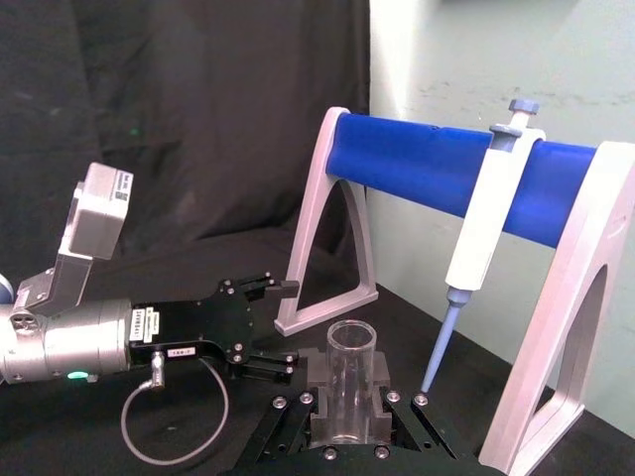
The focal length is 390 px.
From where this photo was taken, how far away is the test tube at <349, 368>?
A. 13.5 cm
B. 8.1 cm
Answer: A
From where this photo was taken, how far away is point <60, 127>?
A. 84.2 cm
B. 26.5 cm
C. 57.2 cm
D. 38.9 cm
Answer: C
From where this photo was taken, how far away is point <186, 102>?
A. 65.6 cm
B. 111.4 cm
C. 189.3 cm
D. 321.5 cm
Answer: A
From where this photo was taken, how far away is point <596, 71>?
A. 282.7 cm
B. 96.6 cm
C. 56.4 cm
D. 165.2 cm
Answer: C
From where this photo was taken, how far away is point <350, 59>?
A. 78.7 cm
B. 54.7 cm
Answer: A
From where this photo was taken, how far away is point <65, 177>?
A. 117.9 cm
B. 231.4 cm
C. 30.6 cm
D. 60.1 cm
Answer: D
Compute the norm of the vector from the test tube at <349, 368> to point <60, 127>.
A. 93.6 cm
B. 62.3 cm
Answer: B
Is point <239, 59> farther from the camera than point <106, 353>, or is it the other way around?
A. point <239, 59>
B. point <106, 353>
Answer: A
